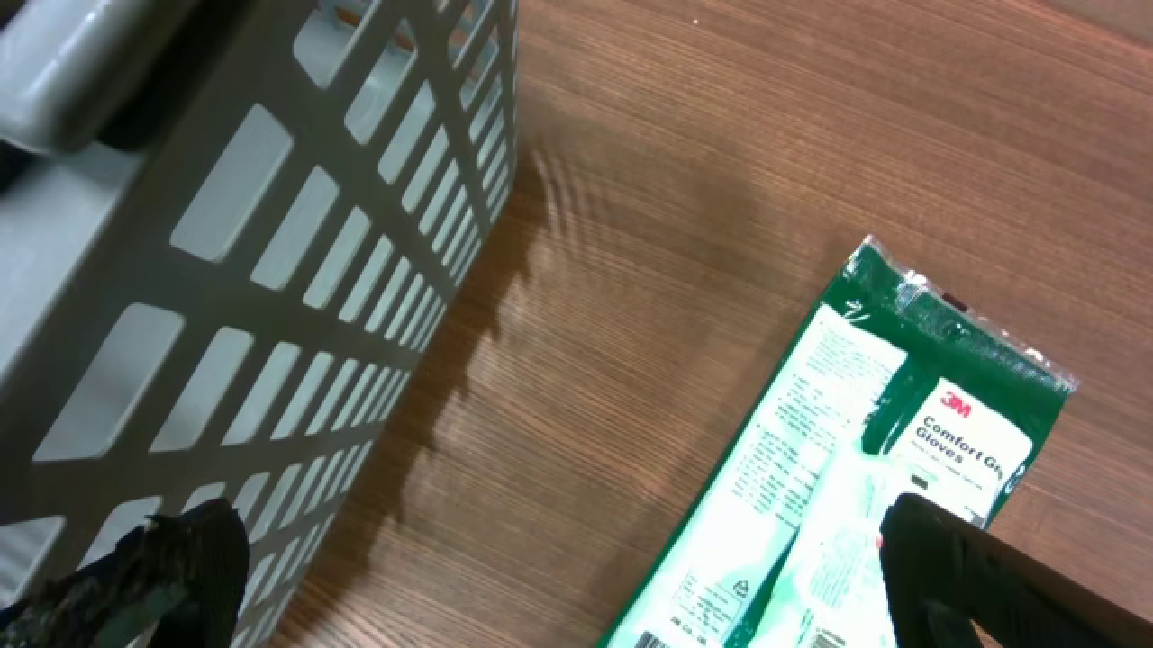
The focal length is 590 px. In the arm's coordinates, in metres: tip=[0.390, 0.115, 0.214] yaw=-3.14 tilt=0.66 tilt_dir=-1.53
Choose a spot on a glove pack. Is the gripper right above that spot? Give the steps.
Glove pack: at (865, 470)
Going straight down, the gripper lands at: (586, 471)
Offset right in the image ≈ 0.135 m
Offset up in the image ≈ 0.004 m
Image right, in the arm's axes = (cos(yaw), sin(yaw)) = (cos(-3.14), sin(-3.14)) = (-1.000, -0.002)
Image up, in the arm's axes = (-sin(yaw), cos(yaw)) = (0.002, -1.000)
Move = offset right × image right + offset up × image up = 0.135 × (-1.000, -0.002) + 0.004 × (0.002, -1.000) = (-0.135, -0.004) m
Target = tip + move = (0.390, 0.115) + (-0.135, -0.004) = (0.255, 0.111) m
Distance to move = √((-0.135)² + (-0.004)²) = 0.135 m
Lined up (within 0.02 m)? 0.135 ≥ 0.02, so no
